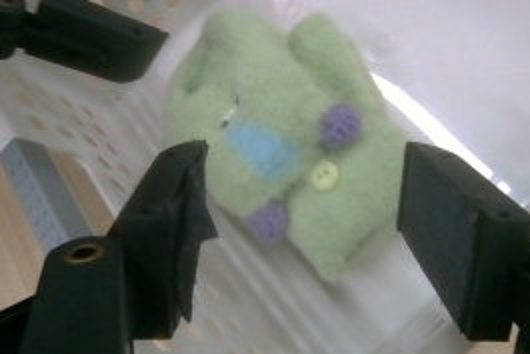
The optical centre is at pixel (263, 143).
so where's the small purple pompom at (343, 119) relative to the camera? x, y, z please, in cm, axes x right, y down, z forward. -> (2.9, -0.9, 15.8)
